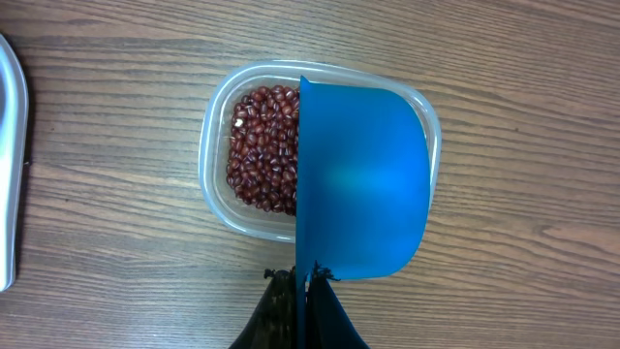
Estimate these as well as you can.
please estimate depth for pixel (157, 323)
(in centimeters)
27.7 cm

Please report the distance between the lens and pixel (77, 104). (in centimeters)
25.2 cm

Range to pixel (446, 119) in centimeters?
29.2 cm

